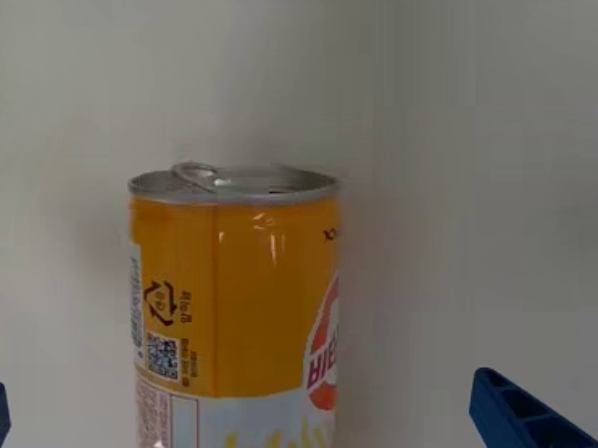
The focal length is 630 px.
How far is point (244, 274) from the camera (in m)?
0.134
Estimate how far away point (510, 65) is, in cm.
15.1
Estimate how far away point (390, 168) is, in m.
0.166
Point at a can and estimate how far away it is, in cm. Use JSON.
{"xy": [234, 308], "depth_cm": 13.6}
